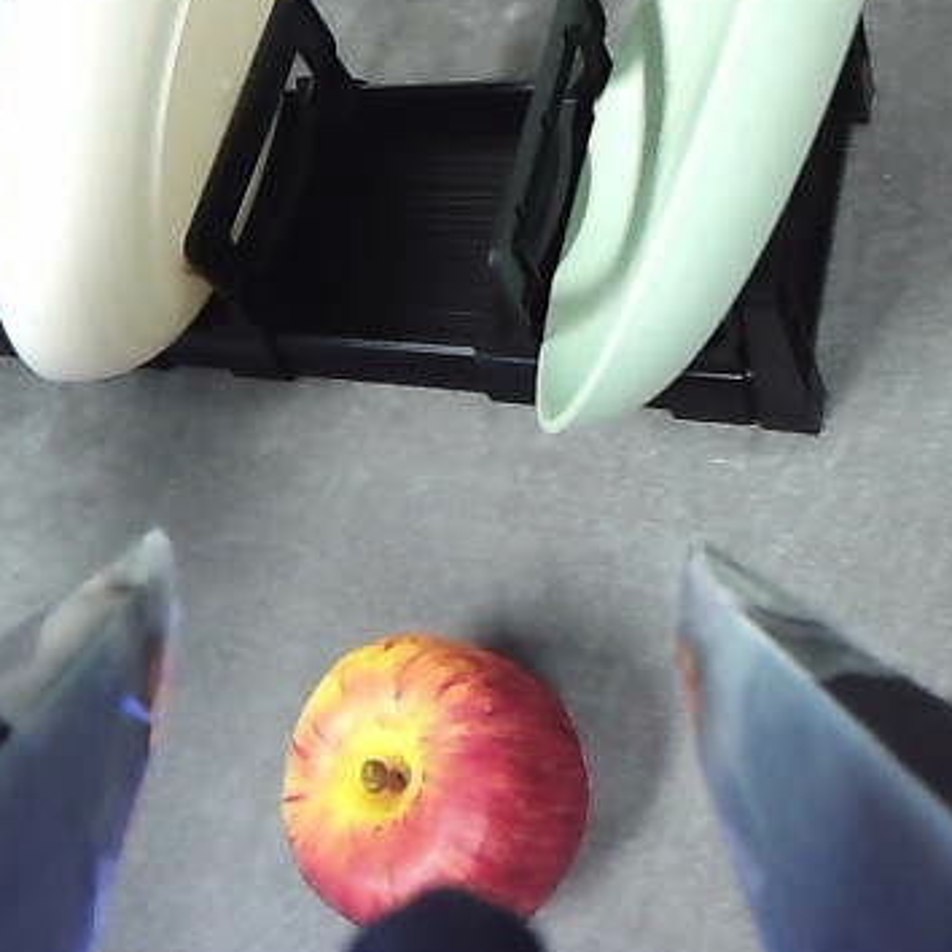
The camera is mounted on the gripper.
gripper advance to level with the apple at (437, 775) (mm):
102
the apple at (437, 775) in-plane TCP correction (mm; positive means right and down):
3, 116
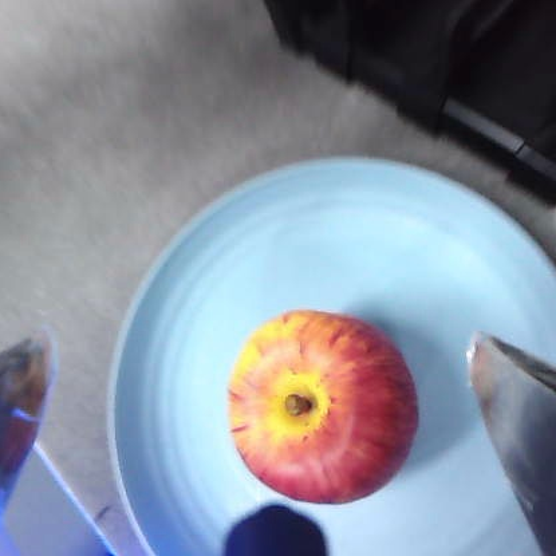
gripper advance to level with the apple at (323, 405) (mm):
51
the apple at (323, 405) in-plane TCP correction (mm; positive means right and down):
19, 54
